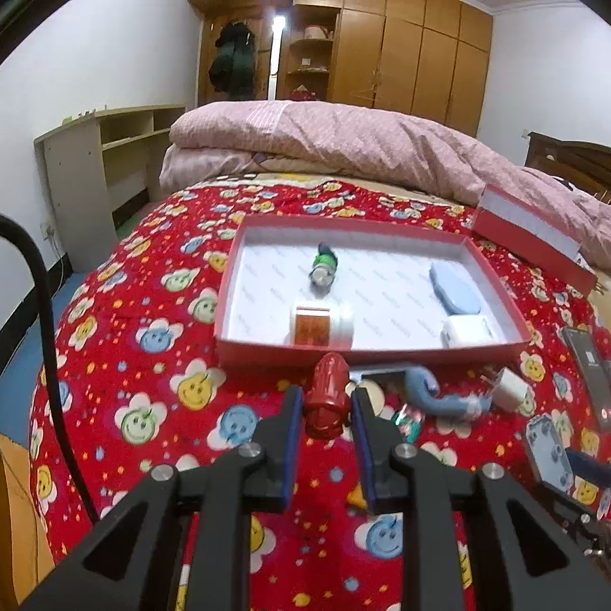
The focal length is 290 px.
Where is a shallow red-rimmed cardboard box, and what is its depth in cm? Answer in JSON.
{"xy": [270, 255], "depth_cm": 29.8}
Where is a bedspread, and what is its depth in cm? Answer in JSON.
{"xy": [135, 329], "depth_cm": 20.8}
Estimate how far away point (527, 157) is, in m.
1.637
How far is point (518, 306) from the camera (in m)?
0.302
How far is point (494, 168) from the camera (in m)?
0.662
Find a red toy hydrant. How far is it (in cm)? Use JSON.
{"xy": [325, 403], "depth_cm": 11.0}
